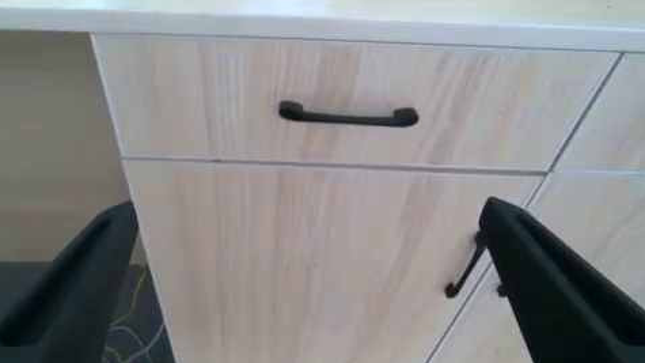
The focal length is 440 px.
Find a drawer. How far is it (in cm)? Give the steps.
Pixel: (197, 90)
Endpoints: (107, 94), (580, 111)
Apparent span = √((580 − 107)² + (111 − 94)²) = 473 px
Actual span ≈ 39.3 cm
Depth = focal length × actual span / apparent span = 440 × 39.3 / 473 = 36.6 cm
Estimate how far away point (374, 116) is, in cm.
36.9
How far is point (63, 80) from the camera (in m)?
0.93
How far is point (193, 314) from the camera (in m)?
0.64
